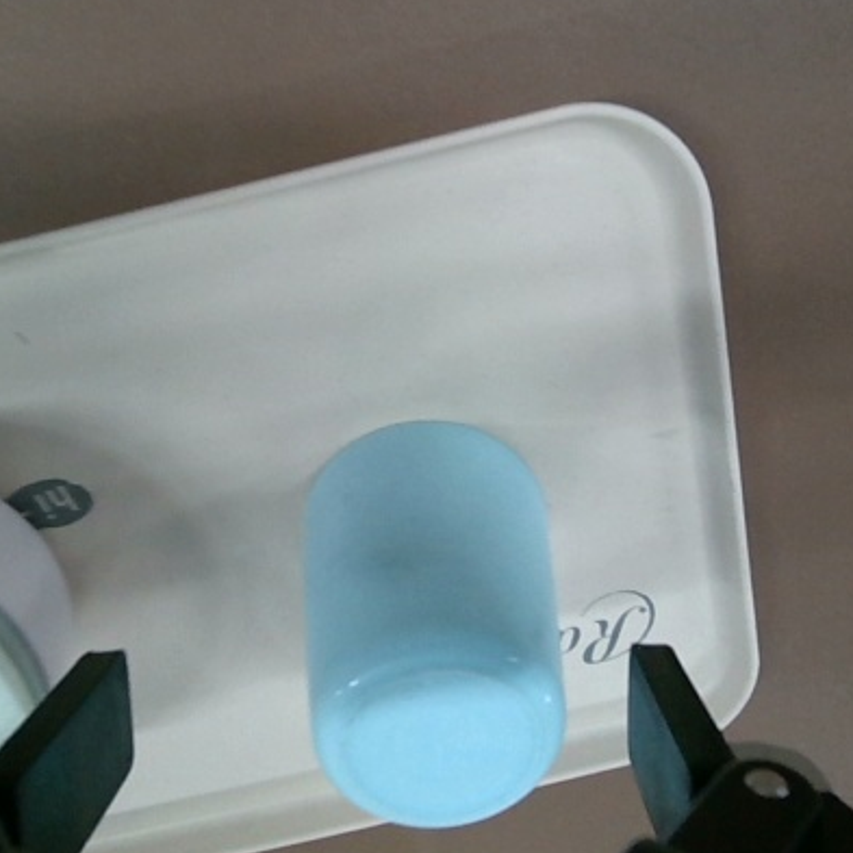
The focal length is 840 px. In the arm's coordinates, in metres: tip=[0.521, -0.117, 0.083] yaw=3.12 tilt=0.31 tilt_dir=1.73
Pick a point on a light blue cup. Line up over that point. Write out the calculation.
Light blue cup: pixel (437, 693)
Where the gripper would land: (383, 581)
Error right in the image: about 0.011 m
Error up in the image: about -0.011 m
Image right, in the arm's axes = (cos(yaw), sin(yaw)) = (cos(3.12), sin(3.12)) = (-1.000, 0.022)
Image up, in the arm's axes = (-sin(yaw), cos(yaw)) = (-0.022, -1.000)
Move = error right * image right + error up * image up = 0.011 * (-1.000, 0.022) + (-0.011) * (-0.022, -1.000) = (-0.011, 0.011) m
Target = tip + move = (0.521, -0.117) + (-0.011, 0.011) = (0.510, -0.106) m
Length of the move = sqrt((-0.011)^2 + 0.011^2) = 0.016 m
Already lined up (within 0.02 m)? 0.016 < 0.02, so yes
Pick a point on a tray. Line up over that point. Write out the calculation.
Tray: pixel (161, 367)
Where the gripper would land: (383, 581)
Error right in the image: about -0.061 m
Error up in the image: about 0.027 m
Image right, in the arm's axes = (cos(yaw), sin(yaw)) = (cos(3.12), sin(3.12)) = (-1.000, 0.022)
Image up, in the arm's axes = (-sin(yaw), cos(yaw)) = (-0.022, -1.000)
Move = error right * image right + error up * image up = -0.061 * (-1.000, 0.022) + 0.027 * (-0.022, -1.000) = (0.060, -0.028) m
Target = tip + move = (0.521, -0.117) + (0.060, -0.028) = (0.581, -0.145) m
Length of the move = sqrt(0.060^2 + (-0.028)^2) = 0.066 m
Already lined up (within 0.02 m)? 0.066 >= 0.02, so no
